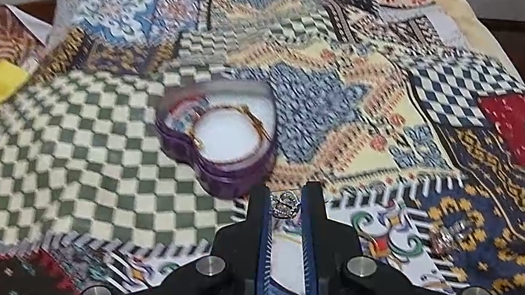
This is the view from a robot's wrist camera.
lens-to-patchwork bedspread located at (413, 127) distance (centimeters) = 29.9
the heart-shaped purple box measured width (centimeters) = 9.1
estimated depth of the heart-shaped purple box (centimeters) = 29.9
